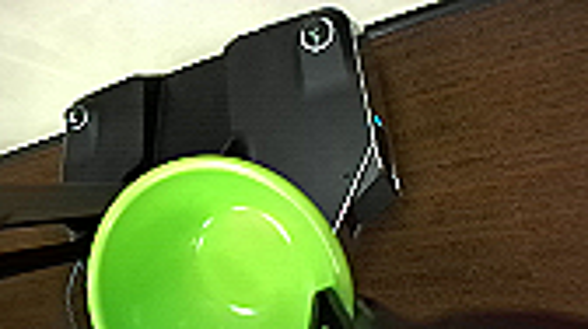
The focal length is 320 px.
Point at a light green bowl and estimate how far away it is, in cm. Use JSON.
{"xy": [218, 253], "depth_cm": 17.8}
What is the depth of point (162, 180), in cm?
15.7
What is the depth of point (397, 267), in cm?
67.9
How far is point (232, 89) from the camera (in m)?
0.54
